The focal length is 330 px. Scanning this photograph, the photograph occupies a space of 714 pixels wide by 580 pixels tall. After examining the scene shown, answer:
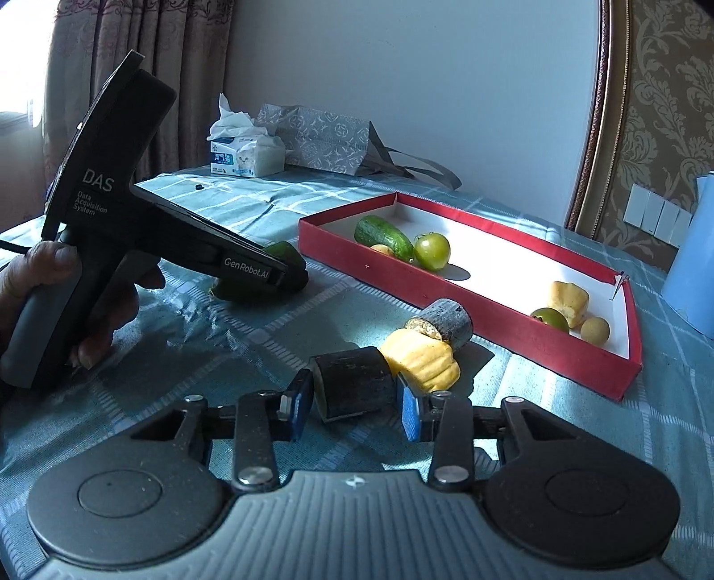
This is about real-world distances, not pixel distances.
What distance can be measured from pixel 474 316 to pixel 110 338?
24.1 cm

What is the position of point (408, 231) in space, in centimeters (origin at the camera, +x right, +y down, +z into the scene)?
(6.5, -7.8, 39.5)

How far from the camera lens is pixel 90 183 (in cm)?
10.1

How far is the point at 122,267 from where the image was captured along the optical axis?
5.65 inches

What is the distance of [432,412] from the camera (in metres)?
0.092

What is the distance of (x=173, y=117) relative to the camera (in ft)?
2.959

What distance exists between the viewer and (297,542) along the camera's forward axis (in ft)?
0.131

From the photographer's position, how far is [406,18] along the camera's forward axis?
665mm

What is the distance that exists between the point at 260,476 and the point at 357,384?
89 millimetres

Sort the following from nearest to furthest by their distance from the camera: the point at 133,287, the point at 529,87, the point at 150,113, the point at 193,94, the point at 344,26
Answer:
1. the point at 150,113
2. the point at 133,287
3. the point at 529,87
4. the point at 344,26
5. the point at 193,94

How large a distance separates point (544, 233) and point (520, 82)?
401 mm

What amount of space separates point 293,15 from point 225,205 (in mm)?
912

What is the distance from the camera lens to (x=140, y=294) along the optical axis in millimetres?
230

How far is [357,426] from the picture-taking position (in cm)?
15.9

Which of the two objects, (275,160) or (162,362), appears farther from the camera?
(275,160)

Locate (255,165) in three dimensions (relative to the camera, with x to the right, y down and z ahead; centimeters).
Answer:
(-18.2, -24.4, 57.1)

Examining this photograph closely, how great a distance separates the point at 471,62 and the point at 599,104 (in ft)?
1.080

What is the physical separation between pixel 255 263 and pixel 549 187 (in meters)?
0.733

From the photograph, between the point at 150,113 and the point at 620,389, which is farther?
the point at 620,389

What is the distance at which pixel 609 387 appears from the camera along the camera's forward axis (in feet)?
0.583

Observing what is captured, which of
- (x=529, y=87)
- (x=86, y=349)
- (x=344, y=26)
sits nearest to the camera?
(x=86, y=349)

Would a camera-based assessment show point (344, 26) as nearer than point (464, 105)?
No

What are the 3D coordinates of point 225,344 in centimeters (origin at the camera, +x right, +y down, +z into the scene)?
(-8.1, 3.0, 19.9)
